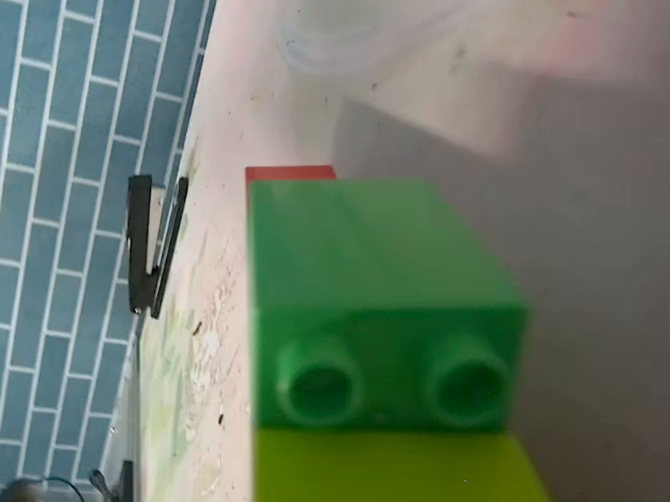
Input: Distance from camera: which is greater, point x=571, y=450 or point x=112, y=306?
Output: Point x=112, y=306
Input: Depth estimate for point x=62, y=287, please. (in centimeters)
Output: 70.5 centimeters
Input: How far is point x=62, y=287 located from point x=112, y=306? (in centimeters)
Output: 7.5 centimeters
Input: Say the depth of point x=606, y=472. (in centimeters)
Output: 10.0 centimeters
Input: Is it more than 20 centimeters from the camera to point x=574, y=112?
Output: No
